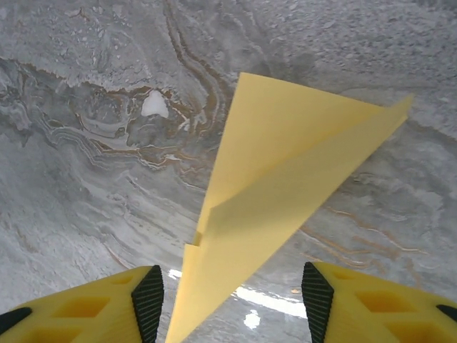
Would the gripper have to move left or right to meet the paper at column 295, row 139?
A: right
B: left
A: right
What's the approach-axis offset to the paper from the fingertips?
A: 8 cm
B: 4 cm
A: 8 cm
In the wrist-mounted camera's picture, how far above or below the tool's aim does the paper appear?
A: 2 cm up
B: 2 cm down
A: 2 cm up
